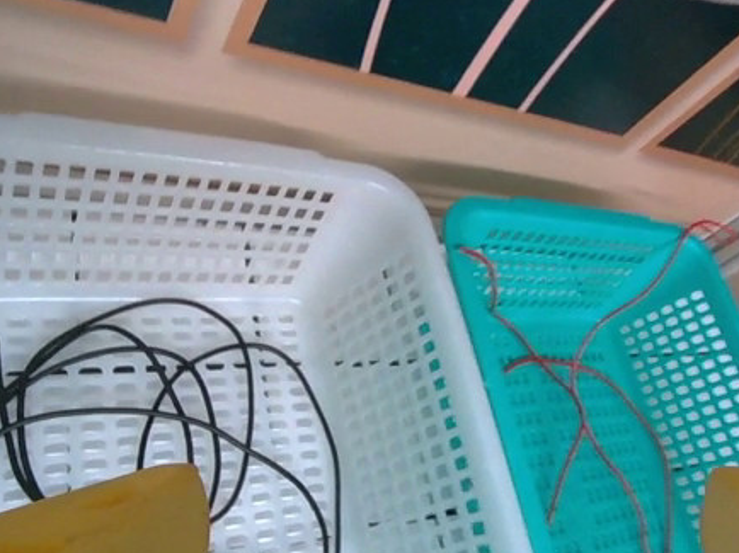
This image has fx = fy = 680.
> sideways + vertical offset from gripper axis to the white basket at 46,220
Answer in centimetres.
Left 19.2cm and down 5.5cm
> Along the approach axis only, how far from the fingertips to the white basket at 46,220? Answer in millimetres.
About 223mm
